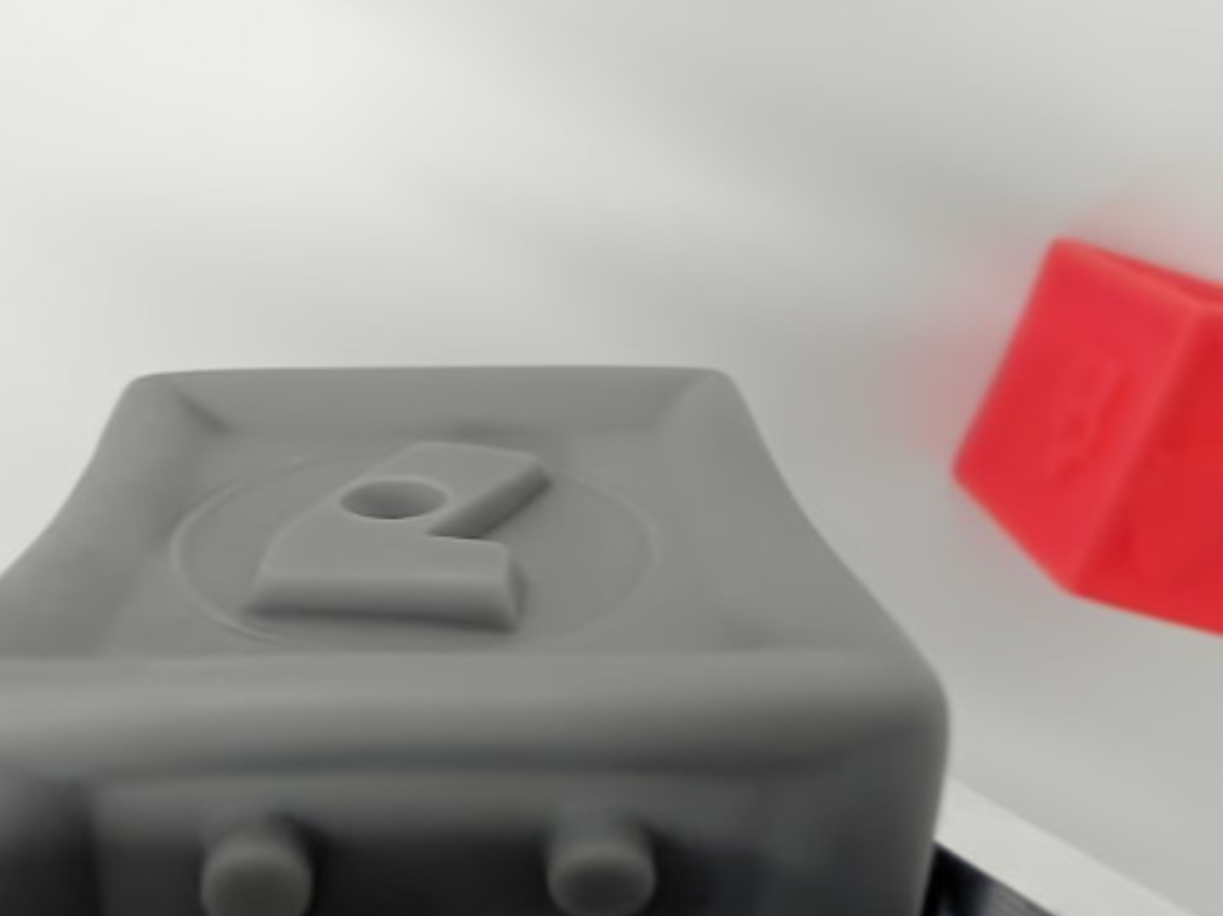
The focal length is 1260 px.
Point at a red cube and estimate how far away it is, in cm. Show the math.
Location: (1091, 450)
Endpoints: (1075, 590), (1171, 272)
Apparent span = sqrt((1171 - 1075)^2 + (590 - 272)^2) = 332 px
Actual span ≈ 5.8 cm
Distance = focal length * actual span / apparent span = 1260 * 5.8 / 332 = 22.0 cm
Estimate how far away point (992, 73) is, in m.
0.247
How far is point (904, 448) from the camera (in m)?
0.268
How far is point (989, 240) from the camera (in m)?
0.256
